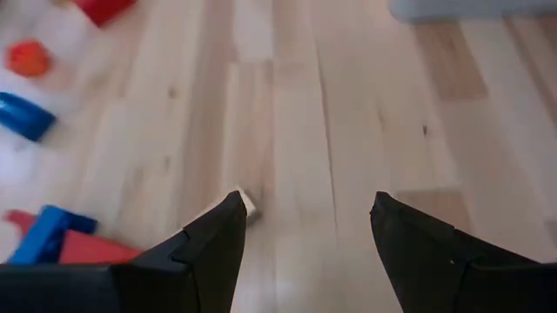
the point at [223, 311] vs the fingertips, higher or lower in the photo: lower
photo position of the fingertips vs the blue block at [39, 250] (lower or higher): higher
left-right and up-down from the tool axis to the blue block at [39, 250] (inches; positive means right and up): [-6.9, -2.7]
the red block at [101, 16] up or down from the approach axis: up
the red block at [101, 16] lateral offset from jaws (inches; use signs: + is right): -8.9
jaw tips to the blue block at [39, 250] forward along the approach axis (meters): 0.060
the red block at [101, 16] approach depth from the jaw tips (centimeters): 27.4
